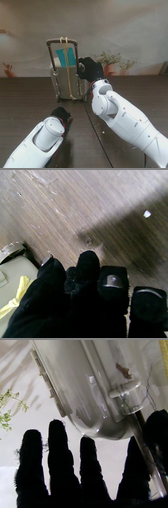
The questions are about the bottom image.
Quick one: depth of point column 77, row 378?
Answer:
3.6 inches.
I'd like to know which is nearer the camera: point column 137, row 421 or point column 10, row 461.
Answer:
Point column 137, row 421.
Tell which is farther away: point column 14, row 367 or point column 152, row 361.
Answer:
Point column 14, row 367.
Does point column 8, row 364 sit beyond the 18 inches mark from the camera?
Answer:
No.
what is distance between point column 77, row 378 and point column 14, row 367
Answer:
10.7 inches.
